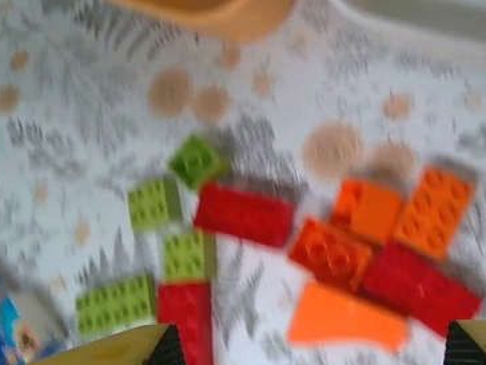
Suppose this photo were printed on window glass so it reads correctly from indoors. Seen from indoors, is the red lego located at <255, 218> to the left or right of the lime green lego located at <154, 202>?
right
Is the list [the red lego located at <255, 218>, the lime green lego located at <154, 202>] already sorted by image x from smallest to largest, with x growing rightward?
no
